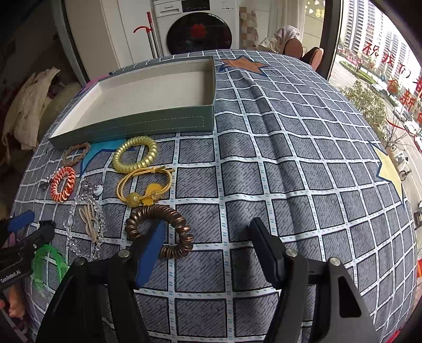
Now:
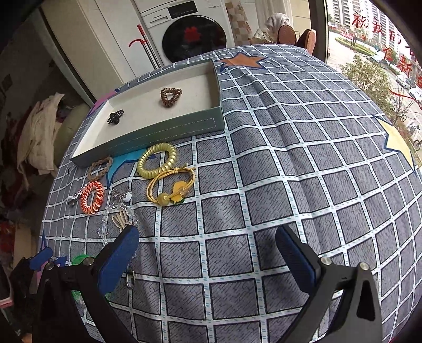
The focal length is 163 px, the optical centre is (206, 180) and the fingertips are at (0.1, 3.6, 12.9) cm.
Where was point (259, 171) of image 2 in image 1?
[243, 184]
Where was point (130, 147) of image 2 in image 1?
[111, 135]
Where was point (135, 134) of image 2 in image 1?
[117, 121]
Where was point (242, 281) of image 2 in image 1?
[211, 301]
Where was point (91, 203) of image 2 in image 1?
[61, 190]
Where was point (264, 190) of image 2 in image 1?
[245, 206]
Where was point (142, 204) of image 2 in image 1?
[112, 200]
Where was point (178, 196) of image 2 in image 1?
[149, 200]
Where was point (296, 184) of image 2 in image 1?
[282, 202]
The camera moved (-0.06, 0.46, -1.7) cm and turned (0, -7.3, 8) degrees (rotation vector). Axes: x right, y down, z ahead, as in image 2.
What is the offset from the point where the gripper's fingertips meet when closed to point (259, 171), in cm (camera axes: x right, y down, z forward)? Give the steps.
In image 1: (243, 184)
Lens distortion: small
With the camera's turn undone = (243, 184) rotated by (0, 7.3, -8) degrees = (266, 177)
Disparity in x = 266 - 259 = 7 px, too small to triangulate
Depth ≈ 15.1 cm
Right of the camera ≈ 5.1 cm
Down from the camera ≈ -0.8 cm
From the fingertips = (right, down, depth) - fingertips = (5.1, -0.8, 15.1) - (0.1, 3.6, 12.9) = (5.0, -4.4, 2.2) cm
If I closed now, would that point be between the fingertips? no
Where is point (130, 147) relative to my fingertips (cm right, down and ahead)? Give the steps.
In image 1: (111, 135)
Lens distortion: too large to triangulate
Depth ≈ 21.7 cm
Right of the camera ≈ -11.1 cm
Down from the camera ≈ -4.7 cm
From the fingertips = (right, down, depth) - fingertips = (-11.1, -4.7, 21.7) - (0.1, 3.6, 12.9) = (-11.2, -8.3, 8.8) cm
If I closed now, would that point be between the fingertips? no
